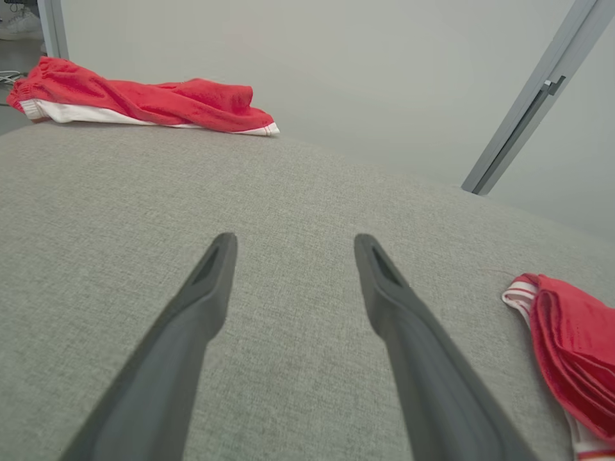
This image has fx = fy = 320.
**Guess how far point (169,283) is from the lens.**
roughly 0.195 meters

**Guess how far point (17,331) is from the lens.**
roughly 0.158 meters

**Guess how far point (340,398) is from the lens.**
roughly 0.166 meters

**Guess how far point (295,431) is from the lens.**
roughly 0.151 meters

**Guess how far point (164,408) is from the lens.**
roughly 0.056 meters

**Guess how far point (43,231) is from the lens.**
roughly 0.206 meters

